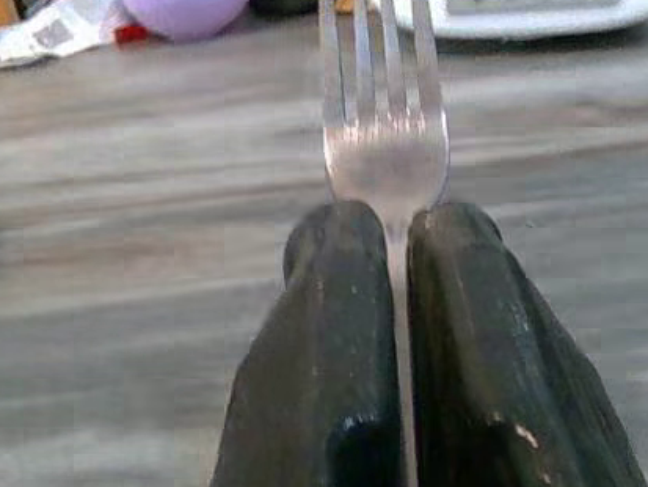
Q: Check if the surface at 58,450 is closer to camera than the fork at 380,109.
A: no
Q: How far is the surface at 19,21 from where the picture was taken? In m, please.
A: about 0.654 meters
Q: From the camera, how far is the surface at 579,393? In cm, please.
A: about 6.3 centimeters
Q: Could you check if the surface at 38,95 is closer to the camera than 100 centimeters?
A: yes
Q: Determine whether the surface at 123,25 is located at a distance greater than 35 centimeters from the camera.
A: yes
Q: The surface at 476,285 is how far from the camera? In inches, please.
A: about 2.8 inches
